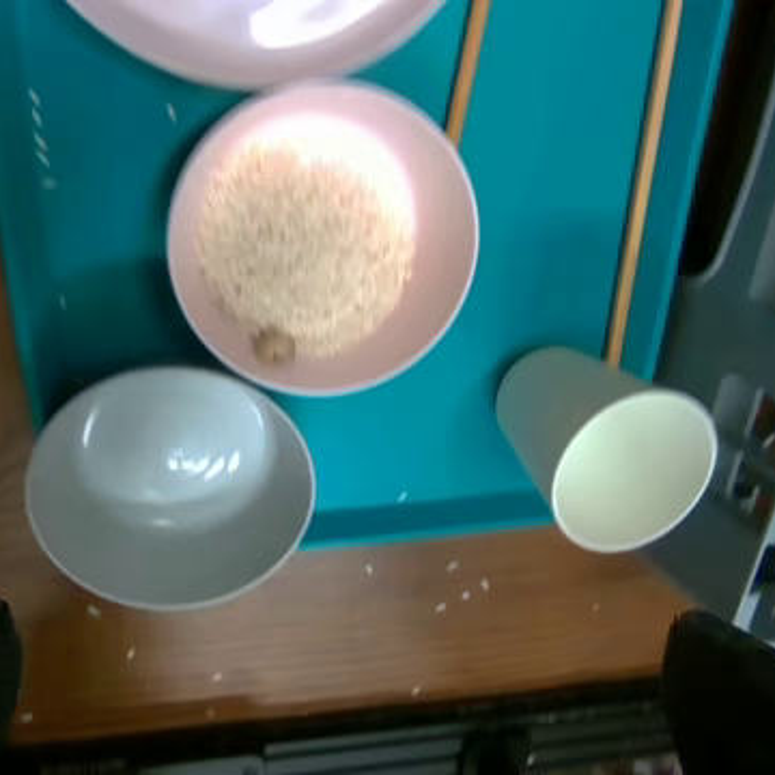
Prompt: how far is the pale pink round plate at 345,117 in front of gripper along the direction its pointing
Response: 21.7cm.

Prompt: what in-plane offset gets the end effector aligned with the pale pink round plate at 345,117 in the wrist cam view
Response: Right by 0.1cm / up by 4.8cm.

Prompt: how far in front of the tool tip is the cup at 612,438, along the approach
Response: 18.3cm.

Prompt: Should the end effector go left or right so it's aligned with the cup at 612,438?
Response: Right.

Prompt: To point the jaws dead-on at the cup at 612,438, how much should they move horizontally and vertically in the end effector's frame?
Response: Right by 11.3cm / down by 7.5cm.

